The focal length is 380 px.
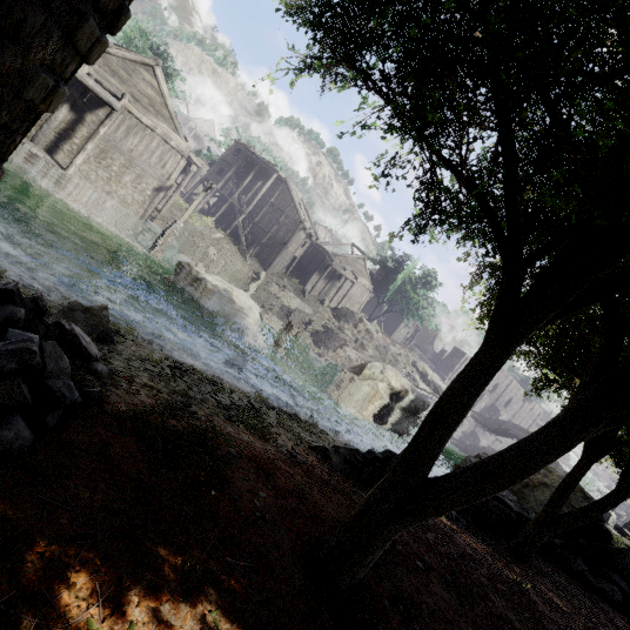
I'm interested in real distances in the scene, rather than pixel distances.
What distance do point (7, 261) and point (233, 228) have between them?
99.5ft

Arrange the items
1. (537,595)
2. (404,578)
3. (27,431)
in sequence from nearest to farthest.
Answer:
(27,431), (404,578), (537,595)

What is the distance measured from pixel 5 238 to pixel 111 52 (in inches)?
639

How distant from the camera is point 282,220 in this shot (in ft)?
132

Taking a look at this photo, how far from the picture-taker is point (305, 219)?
3944cm

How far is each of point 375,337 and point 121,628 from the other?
42.0 m

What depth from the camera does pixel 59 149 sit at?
22353 mm

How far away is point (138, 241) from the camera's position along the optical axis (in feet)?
77.4

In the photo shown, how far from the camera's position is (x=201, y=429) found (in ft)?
18.6

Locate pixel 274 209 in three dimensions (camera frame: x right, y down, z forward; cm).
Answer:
(-446, -1154, 4057)

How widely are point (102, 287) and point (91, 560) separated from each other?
12.5m

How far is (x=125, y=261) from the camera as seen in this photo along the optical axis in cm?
1881

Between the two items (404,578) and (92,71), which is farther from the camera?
(92,71)

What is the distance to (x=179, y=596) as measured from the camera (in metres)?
3.17

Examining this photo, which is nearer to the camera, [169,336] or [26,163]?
[169,336]

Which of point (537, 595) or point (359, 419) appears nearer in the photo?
point (537, 595)

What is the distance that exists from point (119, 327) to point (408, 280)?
50617mm

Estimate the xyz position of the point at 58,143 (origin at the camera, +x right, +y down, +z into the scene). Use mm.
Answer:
(-15508, -10332, 22196)

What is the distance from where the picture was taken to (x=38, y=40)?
3.38 metres

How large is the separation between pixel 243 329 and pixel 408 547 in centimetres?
1529

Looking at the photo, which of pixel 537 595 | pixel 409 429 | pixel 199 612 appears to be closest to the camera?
pixel 199 612

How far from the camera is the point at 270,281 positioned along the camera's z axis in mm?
39095

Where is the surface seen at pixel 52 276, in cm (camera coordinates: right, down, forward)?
(-773, -114, 1103)
